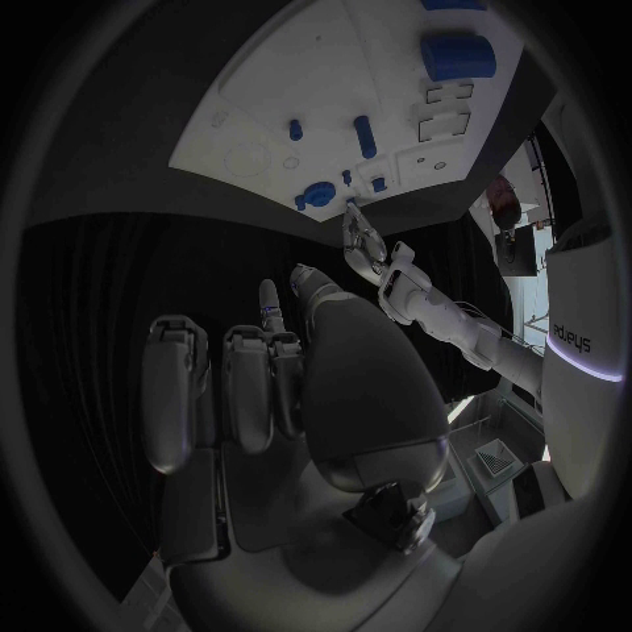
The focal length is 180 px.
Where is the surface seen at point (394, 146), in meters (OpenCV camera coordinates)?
(0.121, -0.198, 0.197)

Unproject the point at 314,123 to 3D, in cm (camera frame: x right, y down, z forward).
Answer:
(0.3, -15.9, 14.1)

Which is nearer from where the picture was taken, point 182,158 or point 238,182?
point 182,158

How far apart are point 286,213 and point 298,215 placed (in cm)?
3.5

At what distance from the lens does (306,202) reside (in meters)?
0.31

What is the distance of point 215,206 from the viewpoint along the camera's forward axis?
276 millimetres

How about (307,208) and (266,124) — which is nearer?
(266,124)

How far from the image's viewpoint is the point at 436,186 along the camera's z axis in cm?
31.3

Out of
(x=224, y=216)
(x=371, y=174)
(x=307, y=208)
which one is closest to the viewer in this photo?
(x=371, y=174)

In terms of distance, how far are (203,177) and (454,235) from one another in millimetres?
1471

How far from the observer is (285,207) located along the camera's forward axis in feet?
1.19

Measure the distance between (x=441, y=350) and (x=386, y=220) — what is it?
93.6cm

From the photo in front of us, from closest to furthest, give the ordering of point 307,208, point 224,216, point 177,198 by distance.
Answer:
1. point 177,198
2. point 224,216
3. point 307,208

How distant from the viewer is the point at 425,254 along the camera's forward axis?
3.393 ft

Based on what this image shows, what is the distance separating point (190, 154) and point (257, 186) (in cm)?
12.3

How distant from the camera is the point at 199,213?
28.4cm

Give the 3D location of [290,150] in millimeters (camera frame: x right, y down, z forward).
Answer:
(-28, -171, 191)

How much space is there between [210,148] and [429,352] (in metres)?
1.35

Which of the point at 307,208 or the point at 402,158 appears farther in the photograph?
the point at 307,208

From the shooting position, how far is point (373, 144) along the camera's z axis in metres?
0.14

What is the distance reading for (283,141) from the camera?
17.2 cm

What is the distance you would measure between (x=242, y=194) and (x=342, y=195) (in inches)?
8.10

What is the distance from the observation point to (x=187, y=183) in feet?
0.63
